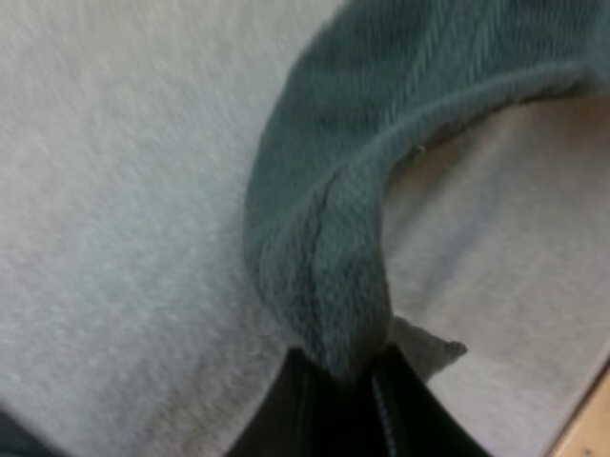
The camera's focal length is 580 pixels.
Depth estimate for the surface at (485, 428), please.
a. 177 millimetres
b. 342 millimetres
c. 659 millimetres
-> b
